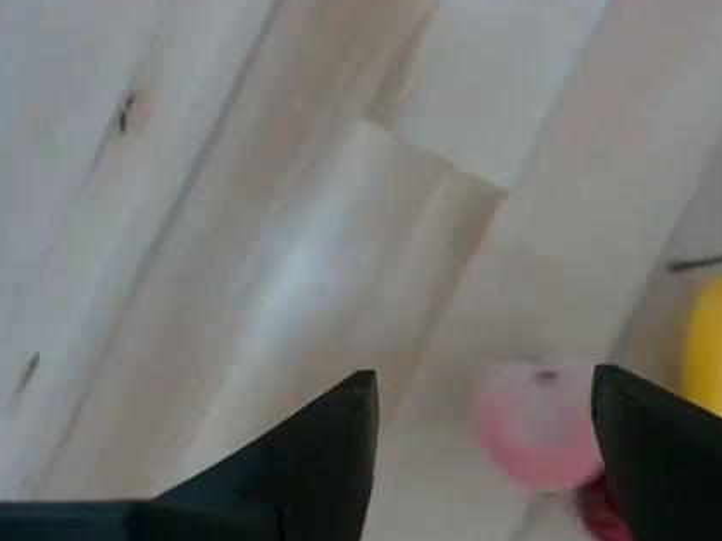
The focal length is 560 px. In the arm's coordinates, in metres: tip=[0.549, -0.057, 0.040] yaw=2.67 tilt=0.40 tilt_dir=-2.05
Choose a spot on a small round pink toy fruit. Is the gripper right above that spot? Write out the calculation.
Small round pink toy fruit: at (538, 424)
Where the gripper would land: (469, 375)
Error right in the image ≈ 0.013 m
Error up in the image ≈ -0.009 m
Image right, in the arm's axes = (cos(yaw), sin(yaw)) = (cos(2.67), sin(2.67)) = (-0.891, 0.454)
Image up, in the arm's axes = (-sin(yaw), cos(yaw)) = (-0.454, -0.891)
Move = error right * image right + error up * image up = 0.013 * (-0.891, 0.454) + (-0.009) * (-0.454, -0.891) = (-0.007, 0.014) m
Goal = tip + move = (0.549, -0.057) + (-0.007, 0.014) = (0.542, -0.043) m
Length of the move = sqrt((-0.007)^2 + 0.014^2) = 0.016 m
Lined up (within 0.02 m)? 0.016 < 0.02, so yes
